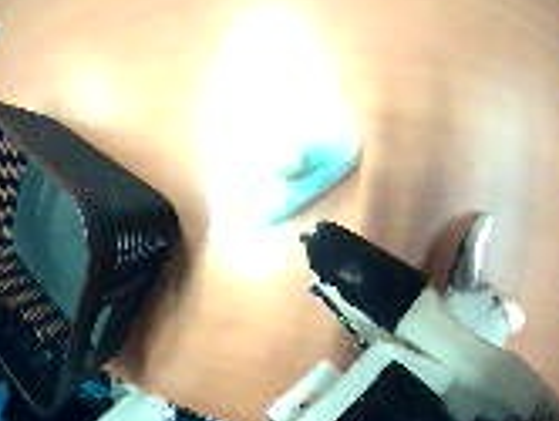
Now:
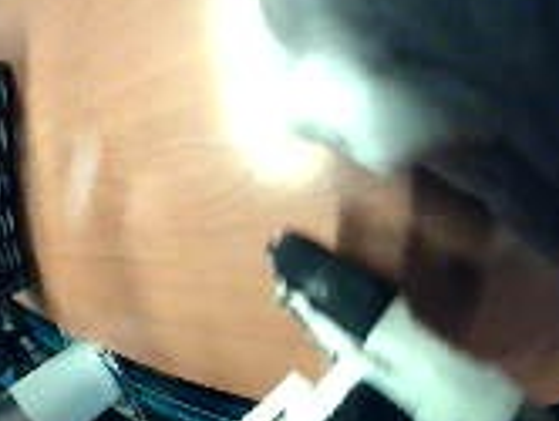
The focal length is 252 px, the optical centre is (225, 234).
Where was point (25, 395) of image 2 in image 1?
out of view
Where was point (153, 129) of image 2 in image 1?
[308, 342]
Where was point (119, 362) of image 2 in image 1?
[173, 412]
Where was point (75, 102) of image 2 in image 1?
[260, 303]
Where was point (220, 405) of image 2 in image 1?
out of view
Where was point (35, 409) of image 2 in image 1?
out of view
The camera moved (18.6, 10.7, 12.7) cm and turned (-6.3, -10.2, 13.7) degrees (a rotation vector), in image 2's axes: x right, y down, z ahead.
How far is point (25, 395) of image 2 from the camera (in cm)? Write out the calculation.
In image 1: out of view, so can't triangulate
Estimated depth ≈ 20.4 cm
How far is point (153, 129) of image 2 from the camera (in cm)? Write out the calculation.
In image 1: (308, 342)
Lens distortion: too large to triangulate
Estimated depth ≈ 10.9 cm
